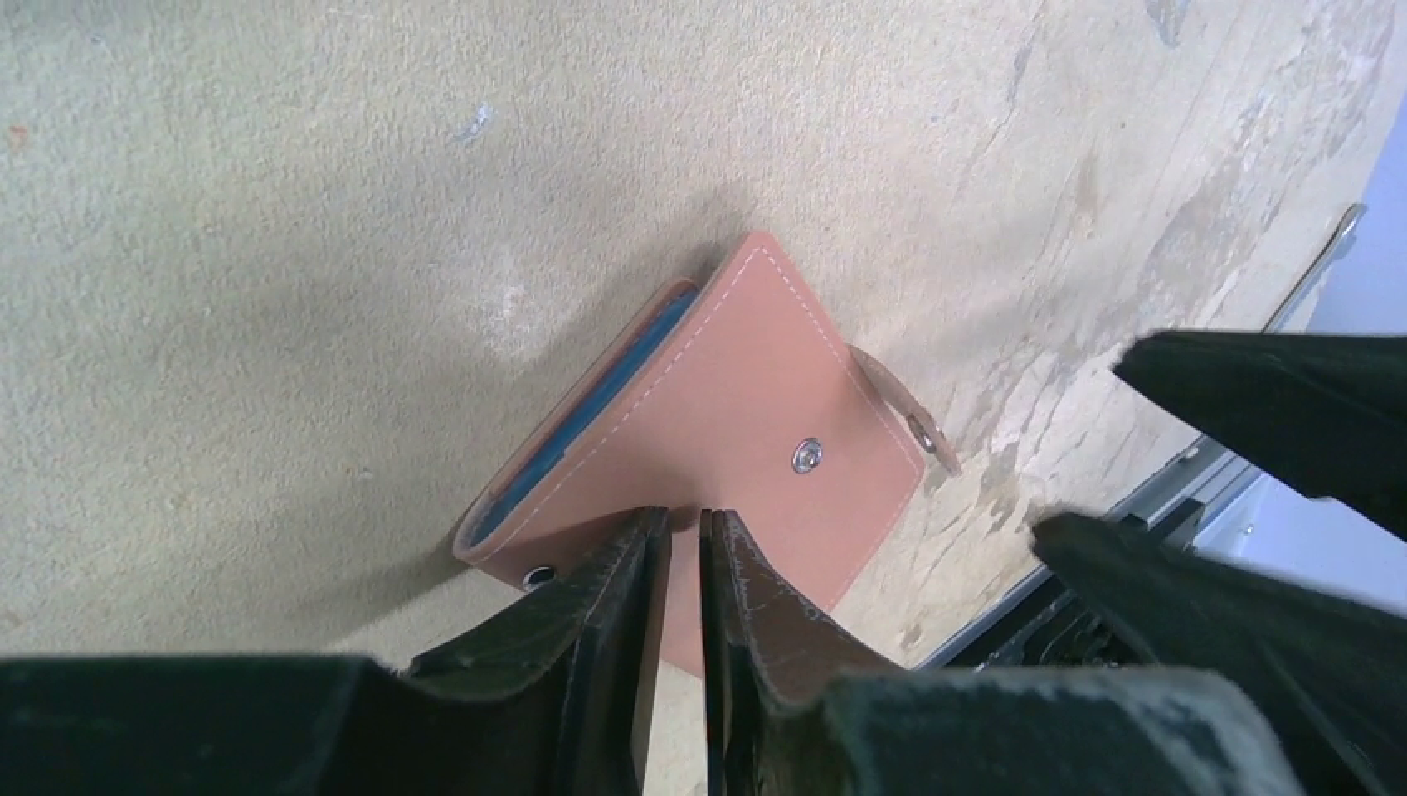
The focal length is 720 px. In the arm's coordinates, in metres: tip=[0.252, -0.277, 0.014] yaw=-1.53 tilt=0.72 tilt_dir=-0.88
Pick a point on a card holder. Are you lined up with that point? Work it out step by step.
Card holder: pixel (725, 413)
Spot straight below the gripper: (671, 516)
Offset right in the image ≈ 0.013 m
Offset up in the image ≈ 0.021 m
Image right, in the arm's axes = (cos(yaw), sin(yaw)) = (cos(-1.53), sin(-1.53)) = (0.041, -0.999)
Image up, in the arm's axes = (-sin(yaw), cos(yaw)) = (0.999, 0.041)
Move = offset right × image right + offset up × image up = 0.013 × (0.041, -0.999) + 0.021 × (0.999, 0.041) = (0.022, -0.012) m
Goal = tip + move = (0.252, -0.277) + (0.022, -0.012) = (0.274, -0.289) m
Length of the move = √(0.022² + (-0.012)²) = 0.025 m
Lined up (within 0.02 m)? 0.025 ≥ 0.02, so no
